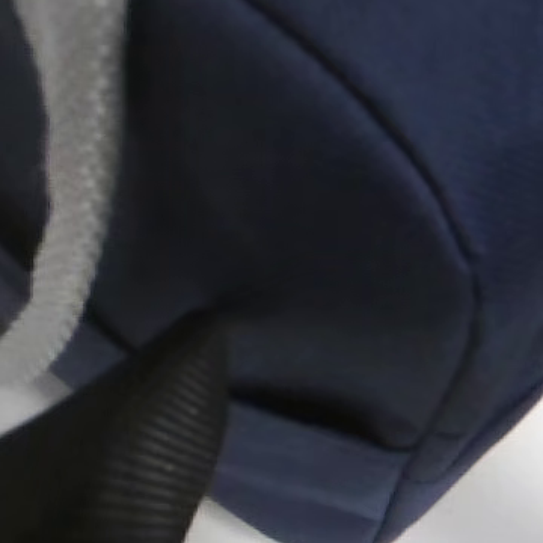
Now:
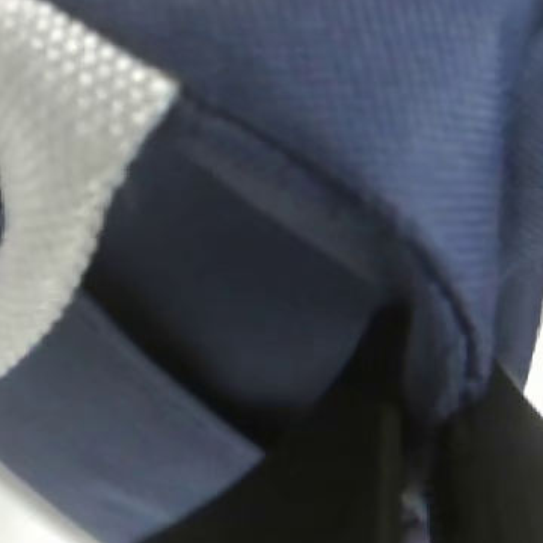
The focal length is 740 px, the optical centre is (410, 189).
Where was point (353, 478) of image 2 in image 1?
on the gripper
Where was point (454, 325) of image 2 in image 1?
moved
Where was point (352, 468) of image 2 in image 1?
on the gripper
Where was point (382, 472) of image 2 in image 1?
on the gripper
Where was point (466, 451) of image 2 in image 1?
on the gripper
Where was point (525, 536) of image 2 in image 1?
on the gripper
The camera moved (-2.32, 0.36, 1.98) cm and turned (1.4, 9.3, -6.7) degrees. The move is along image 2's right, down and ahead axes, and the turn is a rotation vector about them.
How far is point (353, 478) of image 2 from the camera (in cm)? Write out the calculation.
Same point in image 1: it moves with the camera, so can't triangulate
Depth by eye ≈ 7.1 cm
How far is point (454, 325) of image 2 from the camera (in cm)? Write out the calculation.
Same point in image 1: it moved, so can't triangulate
Depth by eye ≈ 9.2 cm
